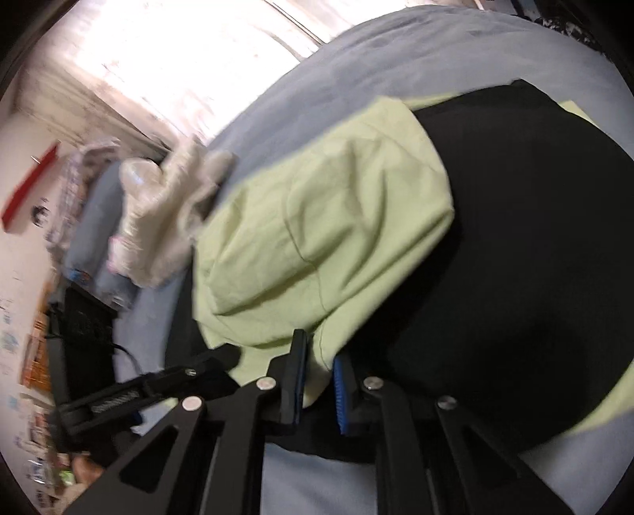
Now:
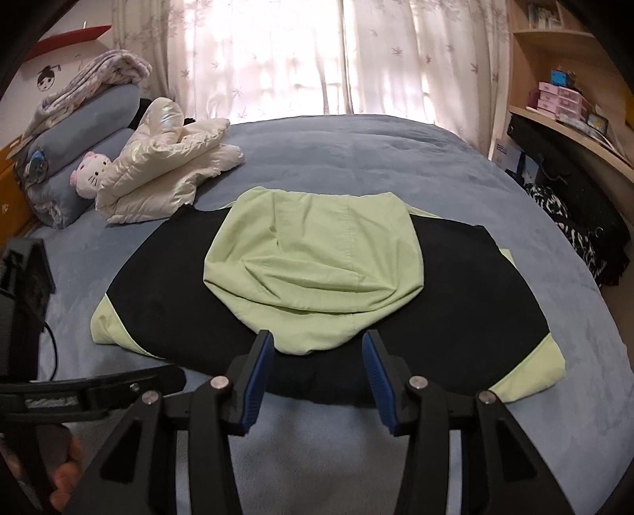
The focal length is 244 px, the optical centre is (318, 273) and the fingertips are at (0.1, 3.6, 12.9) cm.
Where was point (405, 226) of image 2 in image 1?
[407, 131]
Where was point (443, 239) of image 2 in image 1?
[483, 121]
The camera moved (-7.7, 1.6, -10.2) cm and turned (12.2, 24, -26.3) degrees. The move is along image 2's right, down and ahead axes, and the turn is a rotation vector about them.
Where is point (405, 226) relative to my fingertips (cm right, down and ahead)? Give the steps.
Same point in image 1: (407, 131)
Lens distortion: too large to triangulate
Depth by eye ≈ 31.3 cm
Right of the camera ≈ 11.8 cm
Down from the camera ≈ -6.5 cm
From the fingertips = (right, down, depth) - fingertips = (11.8, -6.5, 31.3) - (0.1, 3.6, 12.9) = (11.7, -10.1, 18.4) cm
Between the fingers? no
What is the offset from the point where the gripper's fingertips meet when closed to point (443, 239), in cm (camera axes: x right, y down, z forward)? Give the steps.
Same point in image 1: (483, 121)
Lens distortion: too large to triangulate
Depth by eye ≈ 31.3 cm
Right of the camera ≈ 17.8 cm
Down from the camera ≈ -4.9 cm
From the fingertips = (right, down, depth) - fingertips = (17.8, -4.9, 31.3) - (0.1, 3.6, 12.9) = (17.7, -8.5, 18.4) cm
Between the fingers? no
